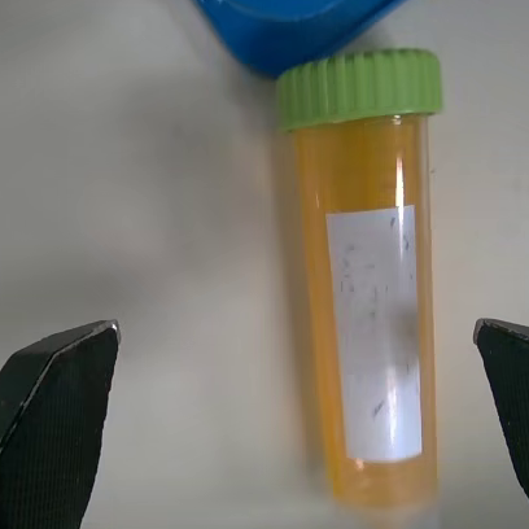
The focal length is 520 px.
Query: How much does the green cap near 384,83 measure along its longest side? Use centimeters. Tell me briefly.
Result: Lengthwise, the green cap near 384,83 comes in at around 3.3 cm.
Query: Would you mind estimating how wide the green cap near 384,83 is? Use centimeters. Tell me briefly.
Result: The green cap near 384,83 measures 1.2 cm across.
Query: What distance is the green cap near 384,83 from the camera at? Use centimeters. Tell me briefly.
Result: From the lens, the green cap near 384,83 is about 10.0 cm away.
